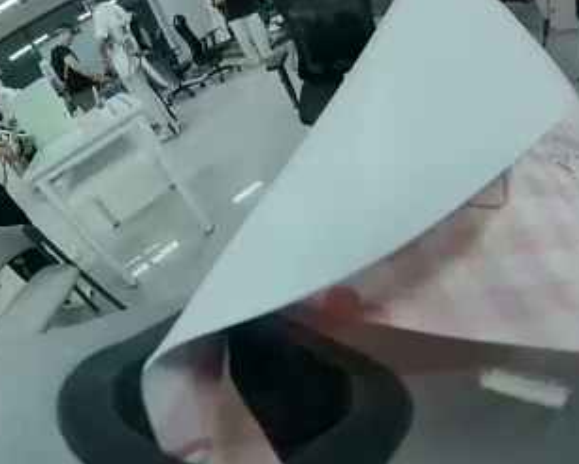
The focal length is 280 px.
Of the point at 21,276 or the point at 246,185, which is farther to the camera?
the point at 246,185

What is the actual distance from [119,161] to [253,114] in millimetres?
1655

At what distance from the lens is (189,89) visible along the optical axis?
3810mm

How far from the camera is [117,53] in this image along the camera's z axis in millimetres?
1938

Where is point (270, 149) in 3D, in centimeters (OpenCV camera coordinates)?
(-12.2, -57.8, 197.8)

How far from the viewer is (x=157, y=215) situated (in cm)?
178.9

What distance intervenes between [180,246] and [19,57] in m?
4.77

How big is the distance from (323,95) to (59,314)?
6.186ft

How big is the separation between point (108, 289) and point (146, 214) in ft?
2.04

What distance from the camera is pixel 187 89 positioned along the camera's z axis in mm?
3812

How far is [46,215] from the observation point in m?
2.27

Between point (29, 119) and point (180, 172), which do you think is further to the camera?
point (180, 172)

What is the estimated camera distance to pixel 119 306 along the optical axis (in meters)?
1.12

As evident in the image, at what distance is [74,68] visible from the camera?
1916mm

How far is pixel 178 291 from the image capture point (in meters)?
1.32

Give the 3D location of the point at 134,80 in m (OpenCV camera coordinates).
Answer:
(-1.441, -1.412, 2.161)

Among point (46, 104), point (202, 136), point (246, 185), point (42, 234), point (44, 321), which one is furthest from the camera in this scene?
point (202, 136)

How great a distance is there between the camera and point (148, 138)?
1061 millimetres

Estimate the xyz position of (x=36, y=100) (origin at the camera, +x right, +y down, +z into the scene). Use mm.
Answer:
(-1275, -614, 976)

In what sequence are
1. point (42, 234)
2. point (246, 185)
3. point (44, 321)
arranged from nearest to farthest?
point (44, 321) < point (42, 234) < point (246, 185)

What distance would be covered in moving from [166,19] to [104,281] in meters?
4.86

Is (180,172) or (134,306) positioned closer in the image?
(134,306)

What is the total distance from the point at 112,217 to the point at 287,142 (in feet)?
4.54
